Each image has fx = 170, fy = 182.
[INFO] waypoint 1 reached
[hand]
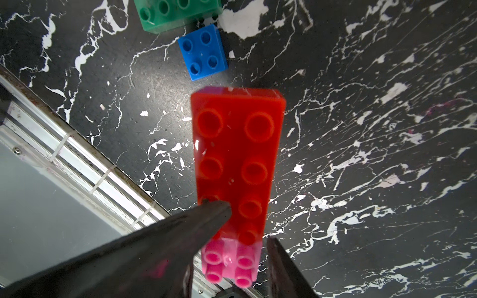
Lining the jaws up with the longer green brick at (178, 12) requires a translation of 4.2 cm left and 11.9 cm up.
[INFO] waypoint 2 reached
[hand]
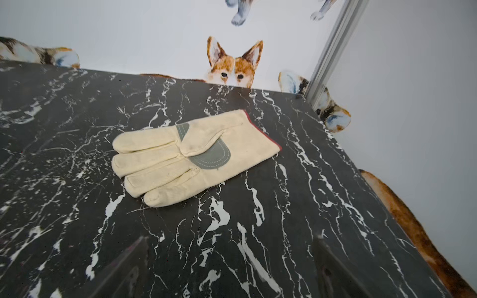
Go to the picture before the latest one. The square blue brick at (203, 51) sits 13.6 cm from the gripper's fingertips.
